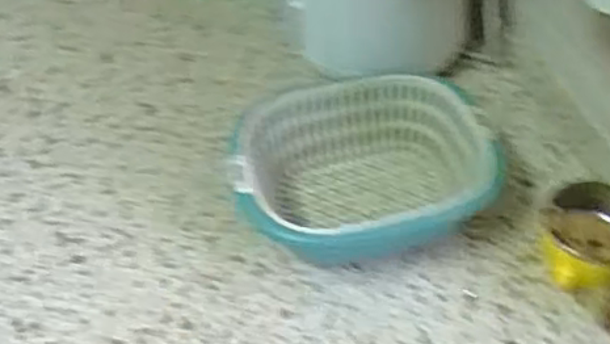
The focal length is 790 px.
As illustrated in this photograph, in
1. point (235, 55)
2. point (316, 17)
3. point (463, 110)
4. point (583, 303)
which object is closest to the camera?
point (583, 303)

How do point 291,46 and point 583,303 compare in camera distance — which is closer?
point 583,303

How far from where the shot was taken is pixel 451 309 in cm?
69.2

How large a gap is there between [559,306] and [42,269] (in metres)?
0.455

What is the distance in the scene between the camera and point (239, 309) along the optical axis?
707mm

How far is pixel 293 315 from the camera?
2.296ft

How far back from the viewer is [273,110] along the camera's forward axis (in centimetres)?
77.9

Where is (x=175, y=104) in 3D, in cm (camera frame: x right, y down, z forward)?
(-13.5, -7.4, 88.7)

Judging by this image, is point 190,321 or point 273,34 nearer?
point 190,321

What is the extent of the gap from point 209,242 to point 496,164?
275 mm

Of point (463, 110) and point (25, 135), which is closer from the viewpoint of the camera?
point (463, 110)

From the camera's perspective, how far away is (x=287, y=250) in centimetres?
74.3

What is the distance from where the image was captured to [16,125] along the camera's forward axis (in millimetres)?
879

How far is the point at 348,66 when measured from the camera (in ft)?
2.984

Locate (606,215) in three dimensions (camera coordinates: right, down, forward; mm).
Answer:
(288, 44, 721)

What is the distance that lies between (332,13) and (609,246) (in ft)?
1.238

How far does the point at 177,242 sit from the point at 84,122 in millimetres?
194

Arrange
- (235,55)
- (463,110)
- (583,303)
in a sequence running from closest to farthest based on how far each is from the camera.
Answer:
(583,303), (463,110), (235,55)

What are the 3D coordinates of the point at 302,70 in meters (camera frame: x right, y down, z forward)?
(-0.001, -0.114, 0.892)

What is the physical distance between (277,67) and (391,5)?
173 millimetres

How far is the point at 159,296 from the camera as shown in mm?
724

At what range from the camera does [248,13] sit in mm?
992

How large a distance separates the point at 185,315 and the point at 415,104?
29.2 centimetres
